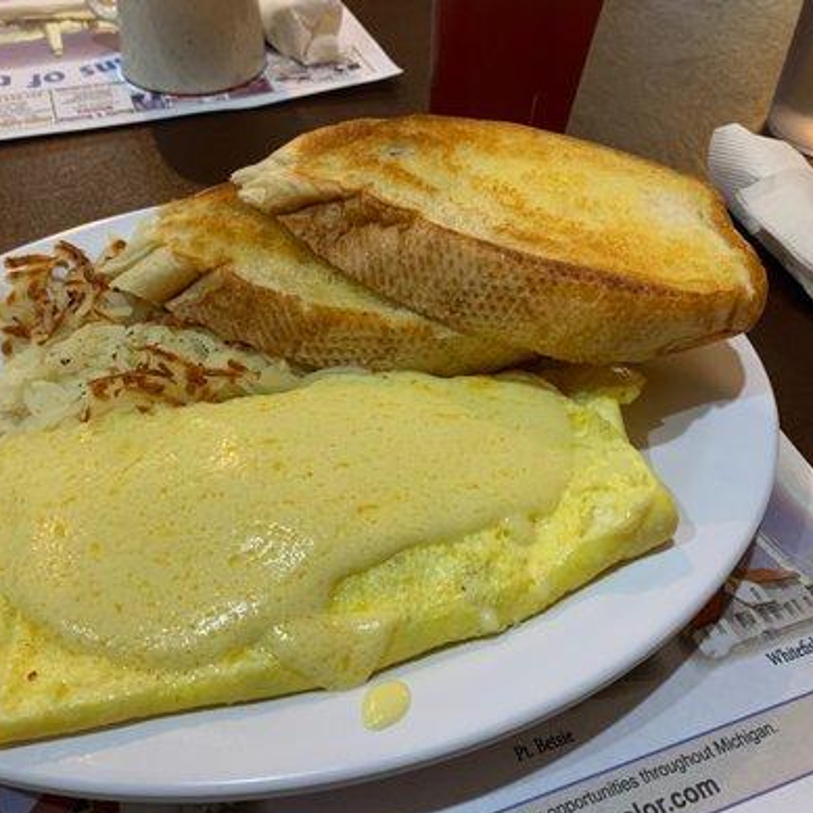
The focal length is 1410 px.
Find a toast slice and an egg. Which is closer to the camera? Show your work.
Toast slice: pixel (517, 233), depth ≈ 42.6 cm
Egg: pixel (281, 542), depth ≈ 36.1 cm
Depths: 36.1 < 42.6
Closer to the camera: egg
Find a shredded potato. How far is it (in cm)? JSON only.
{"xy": [99, 345], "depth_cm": 45.0}
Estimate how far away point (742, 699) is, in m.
0.380
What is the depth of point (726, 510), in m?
0.385
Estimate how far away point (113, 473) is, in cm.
38.2
